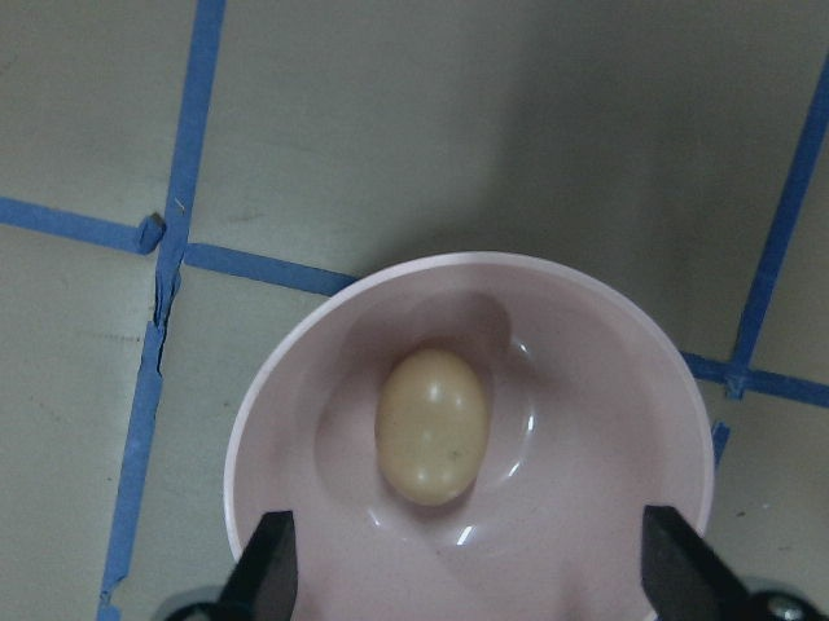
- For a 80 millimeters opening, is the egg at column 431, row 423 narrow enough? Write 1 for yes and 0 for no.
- 1
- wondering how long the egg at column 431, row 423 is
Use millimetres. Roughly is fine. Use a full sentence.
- The longest measurement of the egg at column 431, row 423 is around 55 millimeters.
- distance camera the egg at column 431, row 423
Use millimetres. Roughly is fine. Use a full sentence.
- The estimated depth of the egg at column 431, row 423 from the camera is 201 millimeters.
